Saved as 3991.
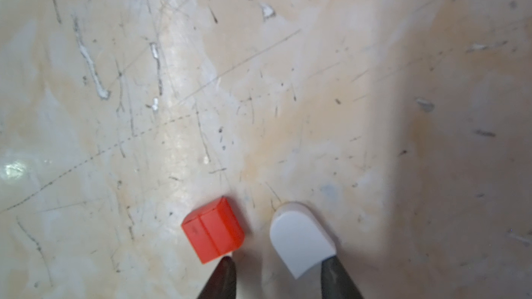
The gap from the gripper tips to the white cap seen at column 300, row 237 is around 15 millimeters.
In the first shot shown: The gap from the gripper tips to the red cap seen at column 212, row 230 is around 29 millimeters.
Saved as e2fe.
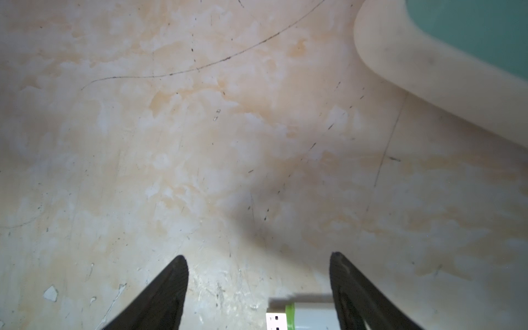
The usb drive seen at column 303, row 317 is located 51 millimeters from the end effector's fingertips.
